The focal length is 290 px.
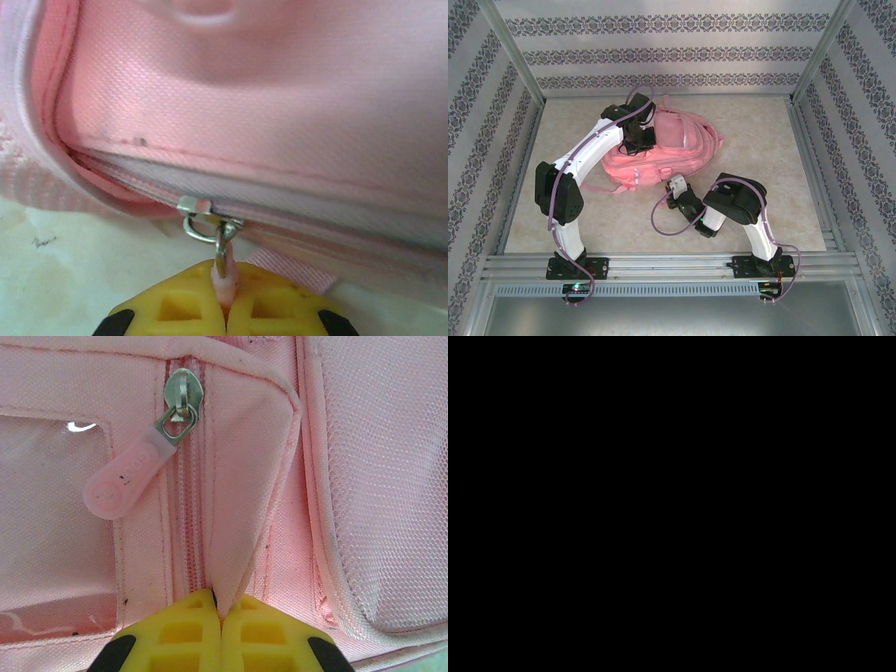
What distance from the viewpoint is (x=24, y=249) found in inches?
4.47

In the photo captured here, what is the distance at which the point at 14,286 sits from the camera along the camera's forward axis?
103 millimetres

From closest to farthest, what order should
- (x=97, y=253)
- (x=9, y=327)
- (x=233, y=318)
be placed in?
(x=233, y=318) → (x=9, y=327) → (x=97, y=253)

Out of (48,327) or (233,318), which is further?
(48,327)

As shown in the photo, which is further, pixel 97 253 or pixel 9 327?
pixel 97 253

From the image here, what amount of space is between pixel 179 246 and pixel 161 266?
11mm

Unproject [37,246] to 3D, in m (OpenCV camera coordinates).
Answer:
(-0.075, 0.032, 0.115)

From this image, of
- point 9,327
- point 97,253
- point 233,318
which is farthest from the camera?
point 97,253

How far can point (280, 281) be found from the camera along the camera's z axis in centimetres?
7.6

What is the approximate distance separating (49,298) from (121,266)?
2.5cm

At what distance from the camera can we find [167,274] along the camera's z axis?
0.355ft

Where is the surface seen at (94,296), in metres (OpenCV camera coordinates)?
(-0.046, 0.046, 0.101)

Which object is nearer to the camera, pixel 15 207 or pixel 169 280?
pixel 169 280

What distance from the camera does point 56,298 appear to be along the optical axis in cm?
10.0

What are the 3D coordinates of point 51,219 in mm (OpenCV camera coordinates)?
(-75, 22, 124)

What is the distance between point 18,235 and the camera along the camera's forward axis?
4.63 inches

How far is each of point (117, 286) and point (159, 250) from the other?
2.0cm

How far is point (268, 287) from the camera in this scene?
0.240 ft

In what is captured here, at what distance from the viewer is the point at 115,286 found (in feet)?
0.342

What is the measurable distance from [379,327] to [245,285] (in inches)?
2.26

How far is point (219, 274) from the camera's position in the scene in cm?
7.3
